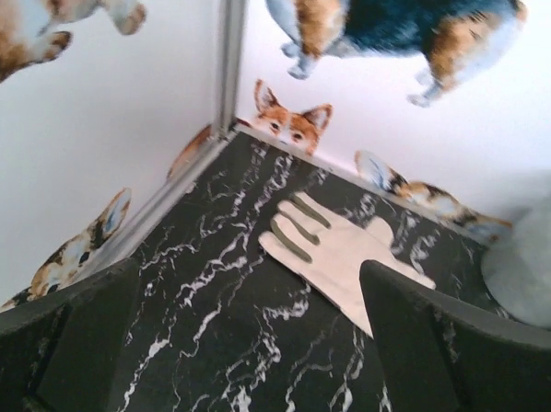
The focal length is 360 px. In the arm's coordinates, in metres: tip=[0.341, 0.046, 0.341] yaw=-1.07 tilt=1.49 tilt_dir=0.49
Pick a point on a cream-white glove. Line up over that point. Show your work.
Cream-white glove: pixel (318, 244)
Spot straight below the gripper: (213, 401)
Error right in the image ≈ 0.142 m
Error up in the image ≈ 0.218 m
Image right, in the arm's axes = (cos(yaw), sin(yaw)) = (cos(-1.07), sin(-1.07)) = (0.480, -0.877)
Image up, in the arm's axes = (-sin(yaw), cos(yaw)) = (0.877, 0.480)
Move = error right × image right + error up × image up = 0.142 × (0.480, -0.877) + 0.218 × (0.877, 0.480) = (0.259, -0.020) m
New position = tip + move = (0.341, 0.046) + (0.259, -0.020) = (0.600, 0.026) m
Distance to move = √(0.259² + (-0.020)²) = 0.260 m
Already lined up (within 0.02 m)? 0.260 ≥ 0.02, so no
